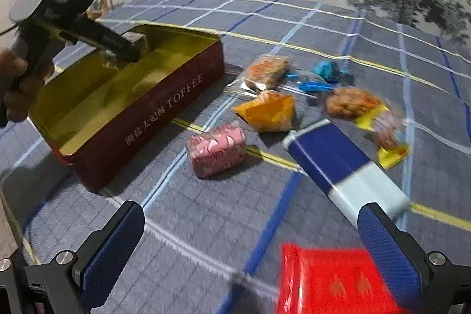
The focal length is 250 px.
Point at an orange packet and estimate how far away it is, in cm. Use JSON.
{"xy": [269, 110], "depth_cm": 23.2}
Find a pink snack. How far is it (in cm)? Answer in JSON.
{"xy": [216, 151], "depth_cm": 20.3}
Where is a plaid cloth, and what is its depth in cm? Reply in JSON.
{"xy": [331, 31], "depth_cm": 43.7}
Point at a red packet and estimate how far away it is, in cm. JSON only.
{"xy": [331, 287], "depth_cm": 13.9}
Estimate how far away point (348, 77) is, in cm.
32.3
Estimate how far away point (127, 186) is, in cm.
21.2
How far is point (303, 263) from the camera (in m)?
0.153
